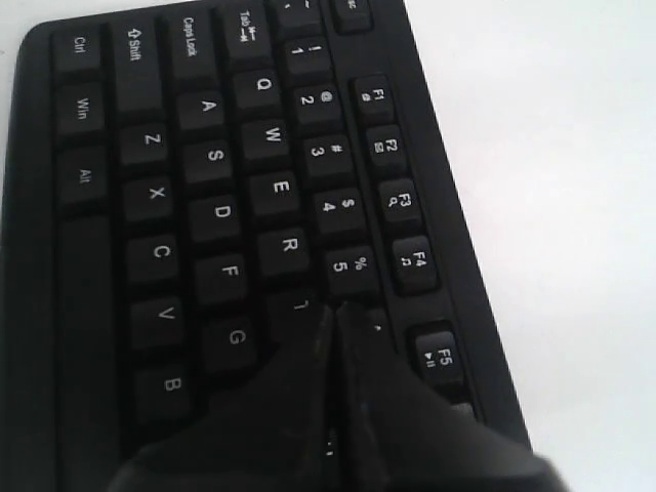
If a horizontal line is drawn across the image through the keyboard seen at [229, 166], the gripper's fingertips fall below it.
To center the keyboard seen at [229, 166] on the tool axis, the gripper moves 3.2 cm to the left and 3.5 cm up.
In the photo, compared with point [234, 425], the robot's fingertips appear higher.
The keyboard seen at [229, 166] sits 7.4 cm from the gripper's fingertips.
